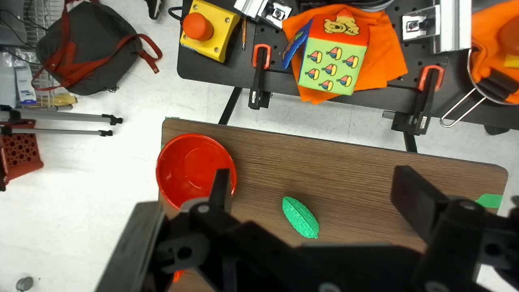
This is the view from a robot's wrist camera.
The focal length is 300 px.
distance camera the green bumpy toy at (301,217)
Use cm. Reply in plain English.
Maybe 55 centimetres.
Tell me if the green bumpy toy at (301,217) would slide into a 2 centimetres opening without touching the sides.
No.
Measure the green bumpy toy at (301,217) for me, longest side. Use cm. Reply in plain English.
Roughly 10 centimetres.
